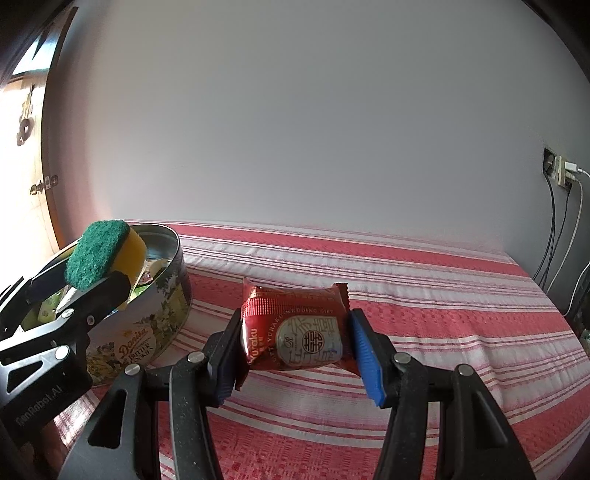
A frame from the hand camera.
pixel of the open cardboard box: Not in frame.
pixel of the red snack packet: 295,329
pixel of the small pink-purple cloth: Not visible.
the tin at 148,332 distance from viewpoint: 160 mm.
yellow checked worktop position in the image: Not in frame.
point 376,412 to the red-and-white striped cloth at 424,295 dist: 155 mm.
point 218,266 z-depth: 299 mm.
